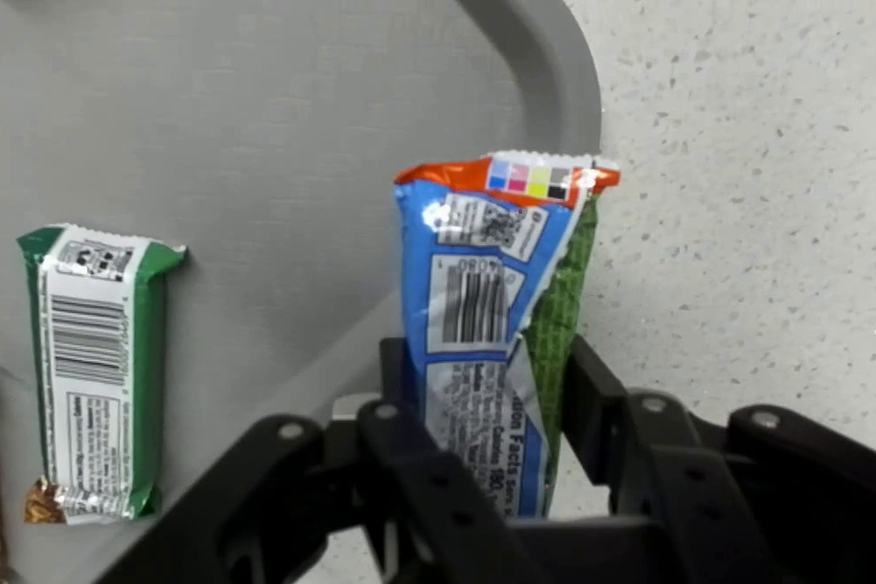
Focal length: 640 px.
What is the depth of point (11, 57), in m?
0.210
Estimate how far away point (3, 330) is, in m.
0.249
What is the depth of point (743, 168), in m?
0.211
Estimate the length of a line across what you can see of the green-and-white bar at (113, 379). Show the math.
Physical size ≈ 11.4 cm
Opposite edges: (101, 232), (126, 520)
Apparent size = √((126 − 101)² + (520 − 232)²) = 289 px
